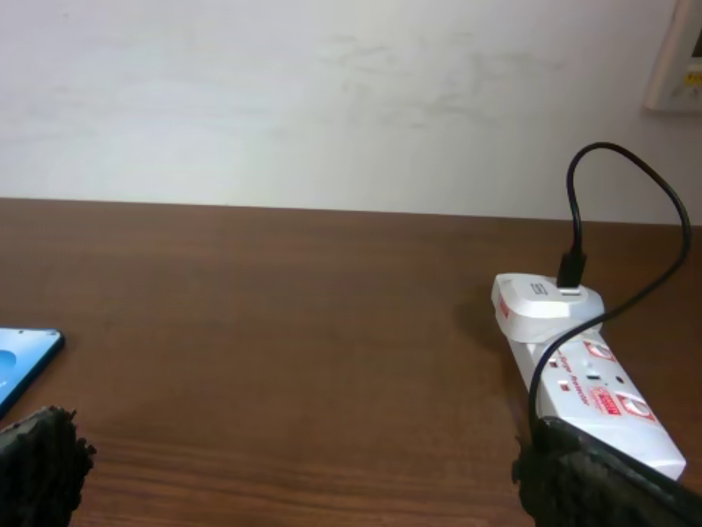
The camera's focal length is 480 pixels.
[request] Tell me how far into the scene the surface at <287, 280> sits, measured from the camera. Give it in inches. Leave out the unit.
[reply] 18.6
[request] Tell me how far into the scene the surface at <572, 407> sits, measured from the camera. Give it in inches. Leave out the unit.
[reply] 12.1
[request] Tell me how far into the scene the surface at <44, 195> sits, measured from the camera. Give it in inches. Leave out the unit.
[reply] 24.4
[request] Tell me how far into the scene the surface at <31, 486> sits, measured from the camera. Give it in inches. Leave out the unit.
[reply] 2.9
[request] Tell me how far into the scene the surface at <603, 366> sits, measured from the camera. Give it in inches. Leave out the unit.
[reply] 13.5
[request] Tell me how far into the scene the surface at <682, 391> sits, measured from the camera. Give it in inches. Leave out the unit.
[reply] 14.5
